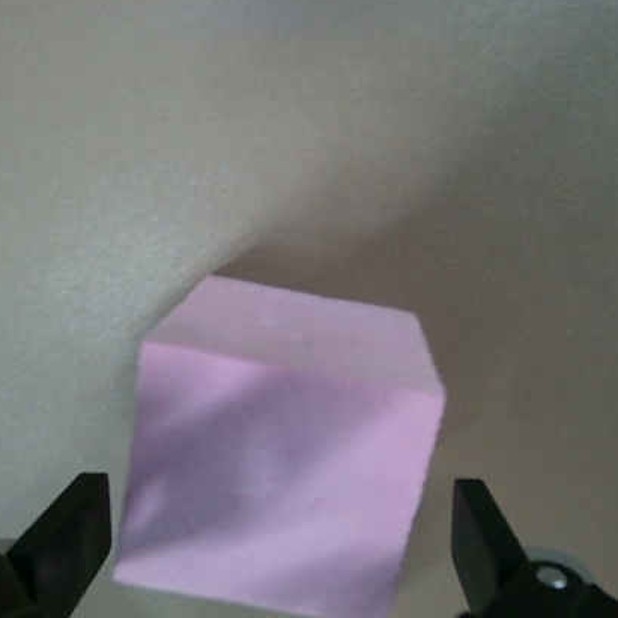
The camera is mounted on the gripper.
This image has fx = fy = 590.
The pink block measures 6.2 centimetres across.
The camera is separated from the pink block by 12.0 centimetres.
